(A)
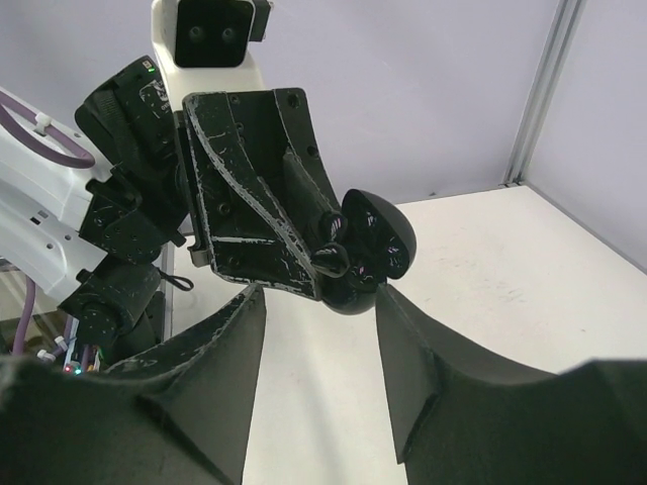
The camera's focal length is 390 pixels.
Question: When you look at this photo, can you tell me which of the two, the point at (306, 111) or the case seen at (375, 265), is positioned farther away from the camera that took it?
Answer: the point at (306, 111)

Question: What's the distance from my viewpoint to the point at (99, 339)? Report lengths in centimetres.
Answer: 39.8 centimeters

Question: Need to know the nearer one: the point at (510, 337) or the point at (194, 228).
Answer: the point at (194, 228)

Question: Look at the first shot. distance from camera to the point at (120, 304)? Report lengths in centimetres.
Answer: 37.9 centimeters

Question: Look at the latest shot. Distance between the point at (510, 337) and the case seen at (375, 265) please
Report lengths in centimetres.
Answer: 41.8 centimeters

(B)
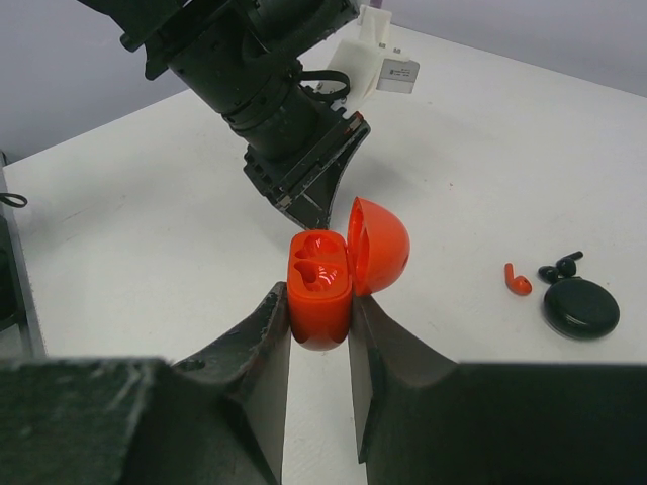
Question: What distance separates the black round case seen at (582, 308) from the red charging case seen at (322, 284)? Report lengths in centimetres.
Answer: 24.7 centimeters

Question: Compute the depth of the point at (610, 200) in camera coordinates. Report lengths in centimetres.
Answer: 37.4 centimeters

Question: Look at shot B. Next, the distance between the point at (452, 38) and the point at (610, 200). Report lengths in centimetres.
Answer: 45.1 centimeters

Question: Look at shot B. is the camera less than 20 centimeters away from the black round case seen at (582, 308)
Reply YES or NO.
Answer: NO

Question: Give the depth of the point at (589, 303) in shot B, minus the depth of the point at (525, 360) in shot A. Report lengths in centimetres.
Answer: -19.2 centimeters

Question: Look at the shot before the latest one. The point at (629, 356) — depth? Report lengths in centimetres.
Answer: 48.1 centimeters

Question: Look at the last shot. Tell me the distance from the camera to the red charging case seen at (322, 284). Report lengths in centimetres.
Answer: 12.6 centimeters

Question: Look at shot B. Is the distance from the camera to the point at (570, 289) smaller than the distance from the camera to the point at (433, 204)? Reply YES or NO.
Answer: YES

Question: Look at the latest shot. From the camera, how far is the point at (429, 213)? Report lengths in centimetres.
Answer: 39.5 centimeters

